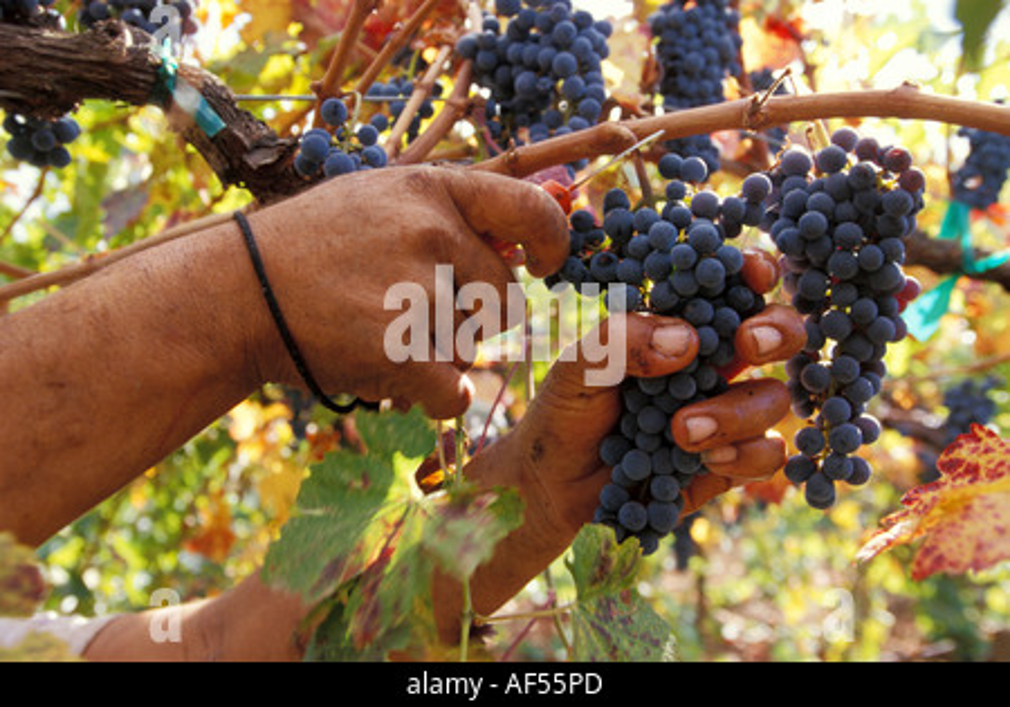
The distance separating the black cord bracelet @ (x=286, y=331) and the green grape leaf @ (x=382, y=542) is roughly 85 mm.
The segment joining the bunch of grapes @ (x=683, y=290) and the surface at (x=768, y=396) has a length of 49 mm.
Along the camera's viewing axis, the bunch of grapes @ (x=683, y=290) is 420 mm out.
Measured point to point, the surface at (x=398, y=265) and the surface at (x=589, y=389) are 78 mm apart.
The black cord bracelet is at a depth of 430 mm.
The z-distance from the camera to the green grape leaf @ (x=382, y=542) is 388 mm.
